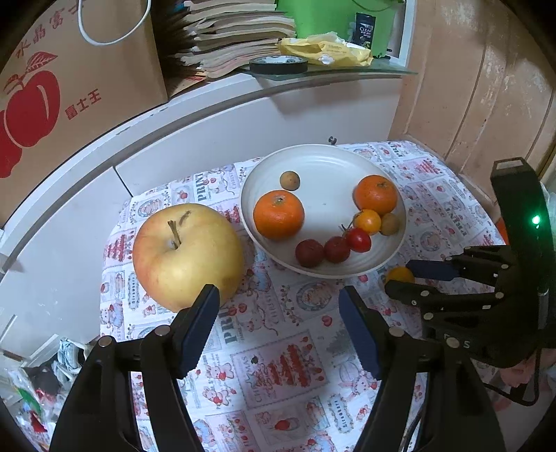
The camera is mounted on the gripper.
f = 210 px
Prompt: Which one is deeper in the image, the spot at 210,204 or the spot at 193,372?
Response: The spot at 210,204

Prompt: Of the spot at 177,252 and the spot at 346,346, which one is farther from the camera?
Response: The spot at 346,346

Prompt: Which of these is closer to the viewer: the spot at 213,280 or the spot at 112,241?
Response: The spot at 213,280

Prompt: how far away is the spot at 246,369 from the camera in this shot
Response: 154 mm

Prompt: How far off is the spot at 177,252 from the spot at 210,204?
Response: 136 mm

